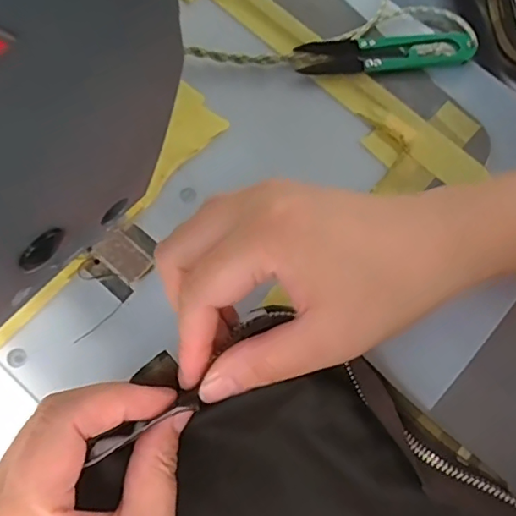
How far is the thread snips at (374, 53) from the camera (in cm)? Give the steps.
Opposite edges: (297, 68), (474, 55)
Physical size ≈ 10.5 cm
Size in pixels = √((474 - 297)² + (68 - 55)²) = 177 px
Focal length ≈ 550 px
Distance from the camera = focal length × physical size / size in pixels = 550 × 10.5 / 177 = 32.6 cm
